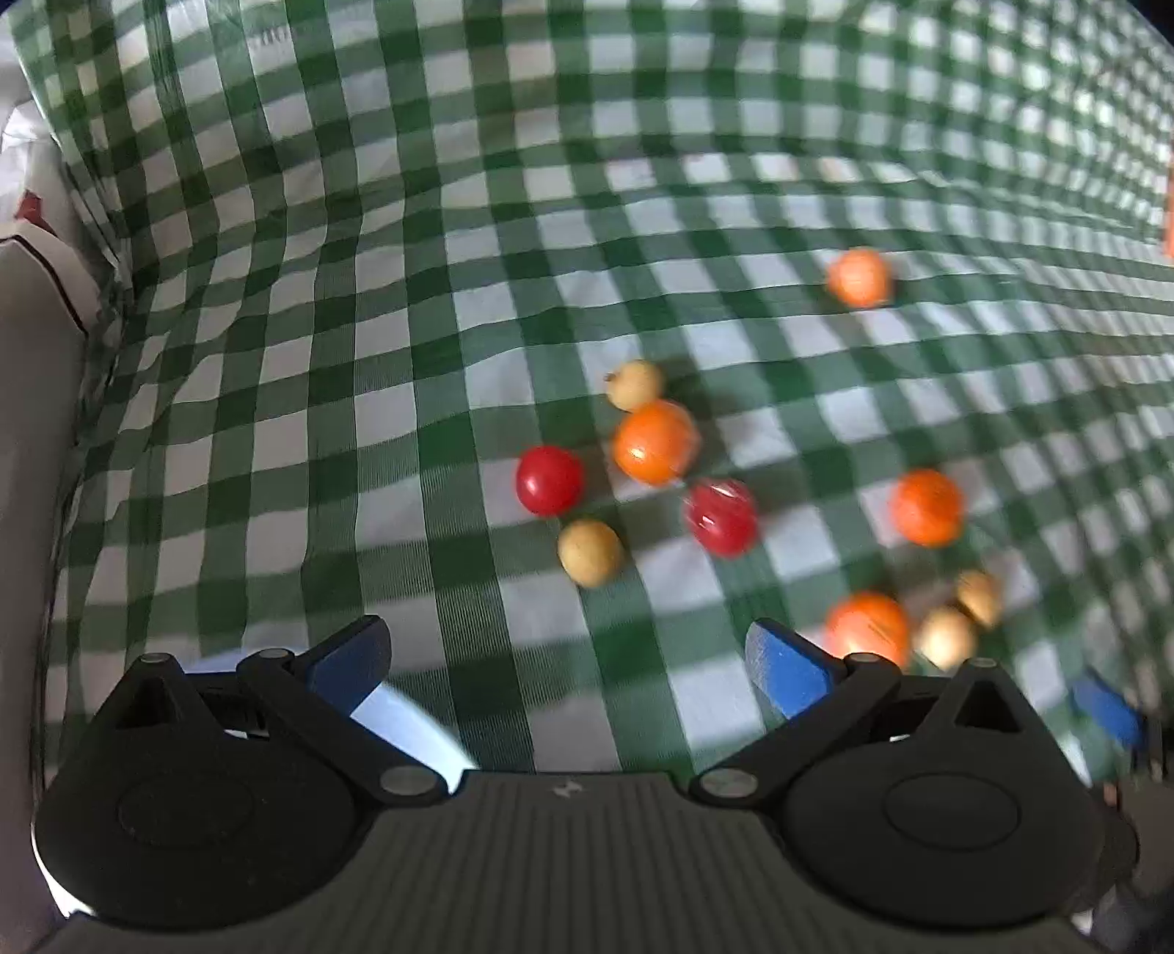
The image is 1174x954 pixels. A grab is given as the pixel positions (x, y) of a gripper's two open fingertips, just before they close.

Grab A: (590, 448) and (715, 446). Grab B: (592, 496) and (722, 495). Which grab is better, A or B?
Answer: A

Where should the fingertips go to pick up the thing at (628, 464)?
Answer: [[591, 426], [712, 422]]

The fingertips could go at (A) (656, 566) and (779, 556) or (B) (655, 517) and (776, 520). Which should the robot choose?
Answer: B

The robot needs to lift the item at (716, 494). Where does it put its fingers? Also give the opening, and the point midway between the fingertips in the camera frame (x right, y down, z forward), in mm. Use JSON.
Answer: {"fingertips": [[654, 551], [775, 489]], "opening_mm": 63, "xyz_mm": [62, 13, 226]}

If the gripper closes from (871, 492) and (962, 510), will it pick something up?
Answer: Yes

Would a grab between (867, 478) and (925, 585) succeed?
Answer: No

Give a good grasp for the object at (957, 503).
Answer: [[888, 465], [950, 564]]

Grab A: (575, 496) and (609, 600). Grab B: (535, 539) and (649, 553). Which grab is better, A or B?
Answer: B

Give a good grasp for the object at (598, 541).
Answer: [[535, 551], [646, 560]]

